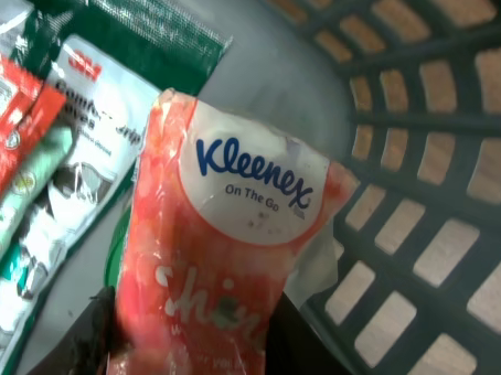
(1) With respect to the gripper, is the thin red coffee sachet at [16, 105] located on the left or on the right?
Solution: left
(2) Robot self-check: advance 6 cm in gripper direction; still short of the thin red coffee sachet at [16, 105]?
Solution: yes
